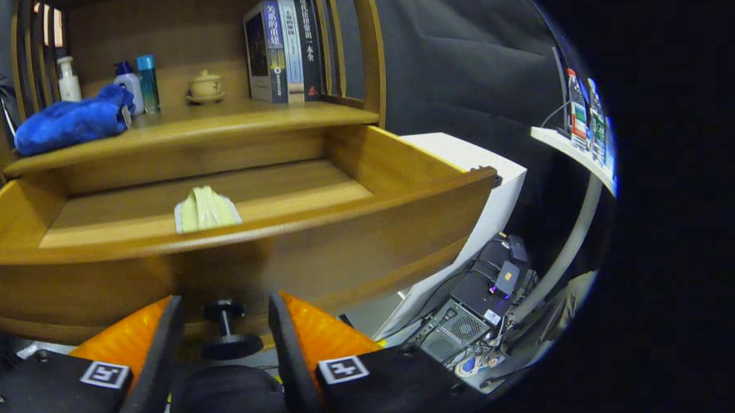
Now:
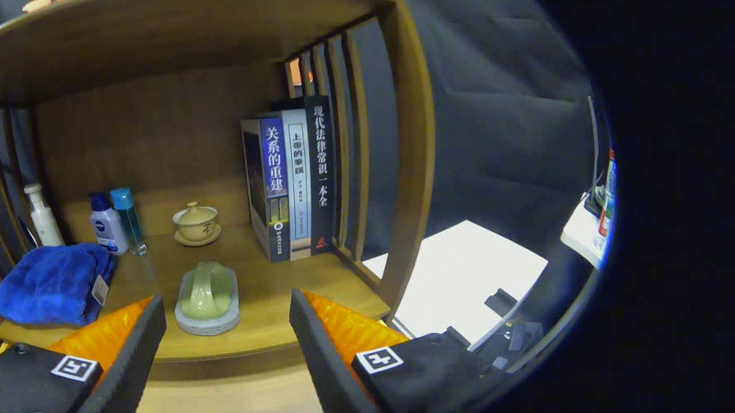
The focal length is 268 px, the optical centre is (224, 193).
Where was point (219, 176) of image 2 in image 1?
[224, 57]
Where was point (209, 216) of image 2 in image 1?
[217, 77]
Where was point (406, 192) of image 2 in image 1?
[362, 22]
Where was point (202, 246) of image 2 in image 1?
[210, 102]
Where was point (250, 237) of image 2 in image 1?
[250, 102]
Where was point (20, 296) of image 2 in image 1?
[47, 123]
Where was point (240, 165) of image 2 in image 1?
[242, 51]
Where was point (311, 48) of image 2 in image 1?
out of view
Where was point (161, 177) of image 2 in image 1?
[175, 59]
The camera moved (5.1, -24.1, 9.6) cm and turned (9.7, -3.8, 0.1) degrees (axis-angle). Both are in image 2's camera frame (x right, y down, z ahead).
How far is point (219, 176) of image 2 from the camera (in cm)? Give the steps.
Match in image 1: (224, 57)
Lens distortion: too large to triangulate
Depth by eye ≈ 56.6 cm
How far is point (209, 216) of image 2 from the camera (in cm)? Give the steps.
Match in image 1: (217, 77)
Lens distortion: too large to triangulate
Depth by eye ≈ 49.2 cm
